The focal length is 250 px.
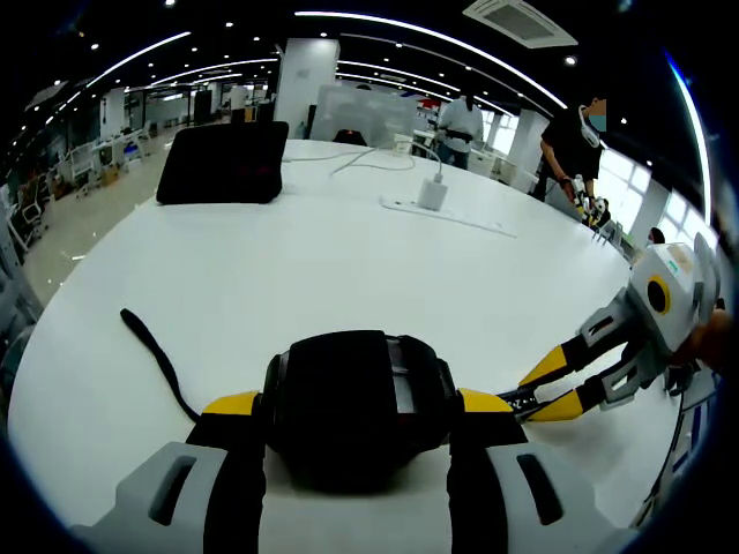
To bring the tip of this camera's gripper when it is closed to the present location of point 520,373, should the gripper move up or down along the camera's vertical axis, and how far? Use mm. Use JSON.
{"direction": "down", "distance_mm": 30}

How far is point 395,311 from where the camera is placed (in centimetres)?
22.7

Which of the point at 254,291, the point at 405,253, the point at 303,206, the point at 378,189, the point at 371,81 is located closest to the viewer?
the point at 254,291

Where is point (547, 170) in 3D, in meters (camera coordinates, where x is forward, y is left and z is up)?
(1.109, -1.182, 0.709)

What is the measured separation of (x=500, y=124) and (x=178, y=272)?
7.080 m

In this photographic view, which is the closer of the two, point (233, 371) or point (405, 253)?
point (233, 371)

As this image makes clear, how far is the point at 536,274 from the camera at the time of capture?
1.136ft

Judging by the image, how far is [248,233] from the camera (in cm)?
28.8

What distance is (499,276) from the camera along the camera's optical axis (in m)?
0.311

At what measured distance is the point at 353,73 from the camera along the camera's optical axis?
14.767 feet

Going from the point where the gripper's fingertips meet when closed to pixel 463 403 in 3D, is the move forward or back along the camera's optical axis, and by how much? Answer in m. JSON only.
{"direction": "back", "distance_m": 0.030}

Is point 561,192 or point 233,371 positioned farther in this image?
point 561,192

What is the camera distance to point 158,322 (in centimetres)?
16.3

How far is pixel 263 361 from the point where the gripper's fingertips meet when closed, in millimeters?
93

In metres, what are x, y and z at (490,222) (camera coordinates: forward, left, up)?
(0.481, -0.283, 0.131)

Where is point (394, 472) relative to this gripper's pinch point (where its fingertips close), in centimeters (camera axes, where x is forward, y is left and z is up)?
(0.5, -1.7, -6.5)

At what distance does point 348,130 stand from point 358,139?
6.0cm

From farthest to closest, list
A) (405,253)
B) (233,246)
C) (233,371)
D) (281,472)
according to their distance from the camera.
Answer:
(405,253)
(233,246)
(233,371)
(281,472)

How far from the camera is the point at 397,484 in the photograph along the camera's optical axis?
11.4 cm

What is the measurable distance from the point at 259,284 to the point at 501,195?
2.839 feet

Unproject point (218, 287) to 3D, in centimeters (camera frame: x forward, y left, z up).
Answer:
(21.2, 14.3, -0.7)

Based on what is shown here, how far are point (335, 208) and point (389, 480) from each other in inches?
14.20

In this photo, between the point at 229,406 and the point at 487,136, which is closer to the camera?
the point at 229,406

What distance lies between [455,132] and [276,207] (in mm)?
2450

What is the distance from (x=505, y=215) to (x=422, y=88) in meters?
6.364

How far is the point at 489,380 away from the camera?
0.180 m

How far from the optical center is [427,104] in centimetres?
488.8
